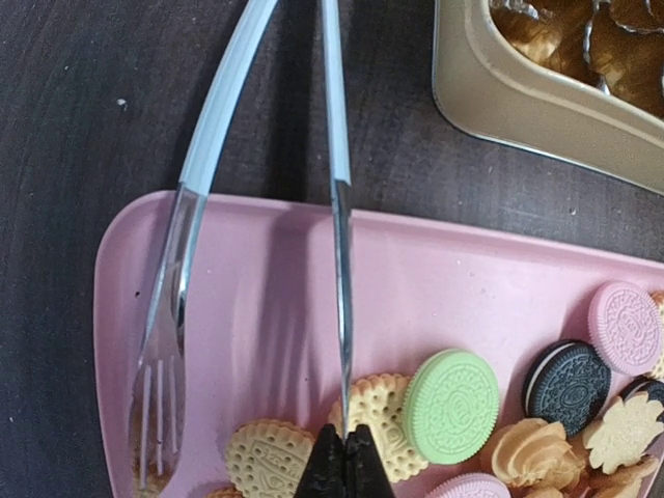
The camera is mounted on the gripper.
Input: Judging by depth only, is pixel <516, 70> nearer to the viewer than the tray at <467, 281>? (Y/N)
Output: Y
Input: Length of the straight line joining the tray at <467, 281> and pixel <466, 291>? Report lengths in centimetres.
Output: 0.4
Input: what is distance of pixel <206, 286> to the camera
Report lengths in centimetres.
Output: 12.9
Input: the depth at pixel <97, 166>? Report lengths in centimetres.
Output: 12.9
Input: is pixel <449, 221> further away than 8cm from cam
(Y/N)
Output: Y
